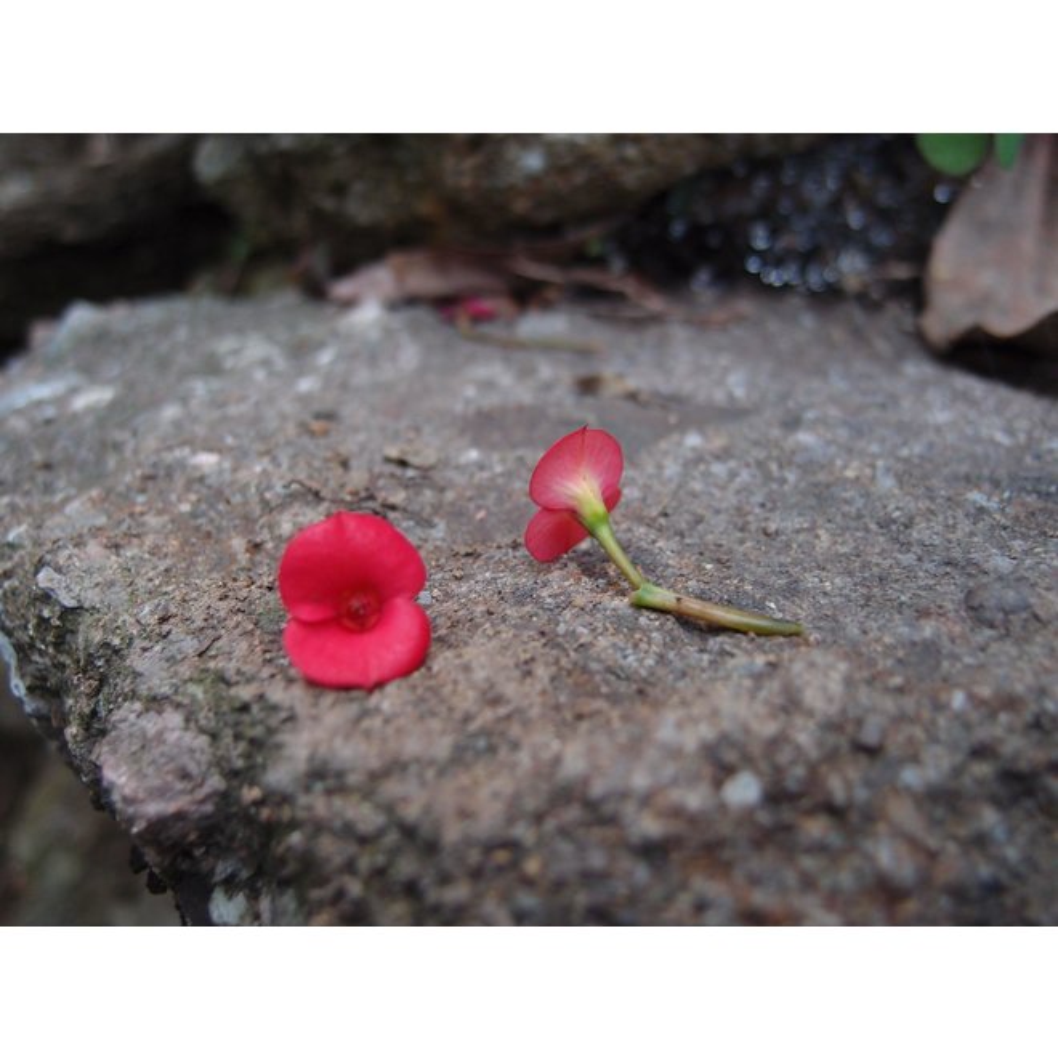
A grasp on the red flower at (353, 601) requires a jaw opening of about 1 centimetre.
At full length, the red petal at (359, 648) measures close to 1 centimetre.
